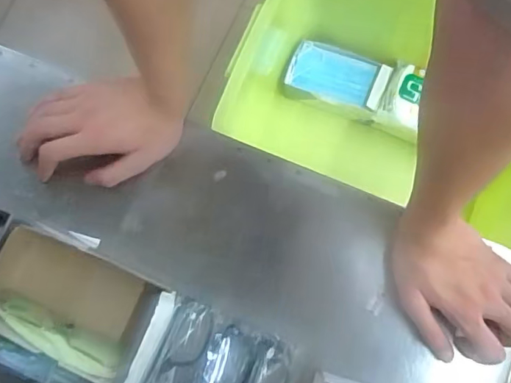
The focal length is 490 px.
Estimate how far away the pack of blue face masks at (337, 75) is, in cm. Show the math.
Edges: (289, 61), (384, 93)
Real size ~ 18.9 cm
Size in pixels = sqrt((384 - 289)**2 + (93 - 61)**2) = 100 px
Distance from the camera = focal length * real size / size in pixels = 490 * 18.9 / 100 = 92.6 cm
